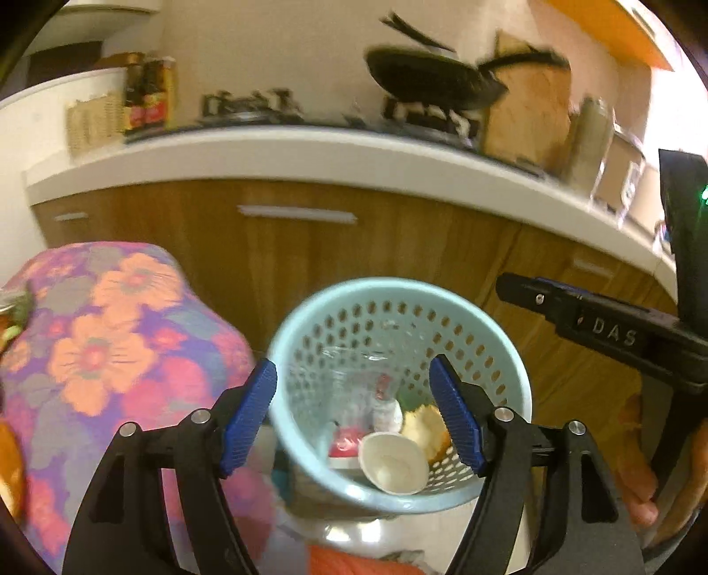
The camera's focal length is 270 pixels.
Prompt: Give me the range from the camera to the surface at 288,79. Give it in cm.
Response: About 62.4 centimetres from the camera.

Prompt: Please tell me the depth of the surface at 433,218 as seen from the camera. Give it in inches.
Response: It's about 12.7 inches away.

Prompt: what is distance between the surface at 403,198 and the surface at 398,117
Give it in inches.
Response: Around 12.8 inches.

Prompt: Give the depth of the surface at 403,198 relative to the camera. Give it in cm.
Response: 30.7 centimetres.

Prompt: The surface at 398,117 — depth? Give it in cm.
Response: I'd say 49.2 centimetres.

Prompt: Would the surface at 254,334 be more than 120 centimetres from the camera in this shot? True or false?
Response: false

